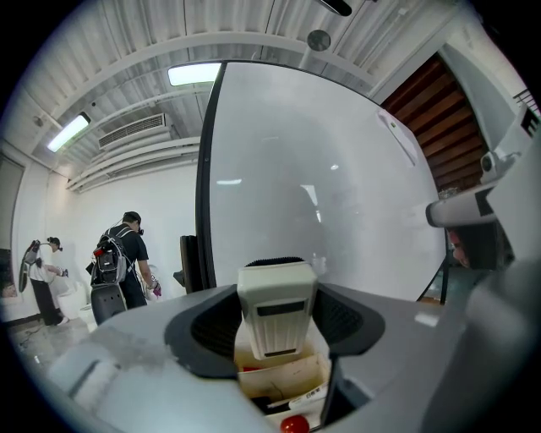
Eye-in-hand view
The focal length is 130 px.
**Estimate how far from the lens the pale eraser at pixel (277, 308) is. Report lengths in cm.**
I'd say 8.8 cm.

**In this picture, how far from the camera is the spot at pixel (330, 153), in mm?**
Approximately 242 mm.

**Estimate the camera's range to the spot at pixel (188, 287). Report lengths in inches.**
5.3 in from the camera.

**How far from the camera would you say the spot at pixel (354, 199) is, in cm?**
Approximately 23.7 cm.

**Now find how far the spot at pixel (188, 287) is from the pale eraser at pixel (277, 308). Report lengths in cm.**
Somewhere around 12.2 cm.

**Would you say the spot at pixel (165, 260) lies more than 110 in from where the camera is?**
No.

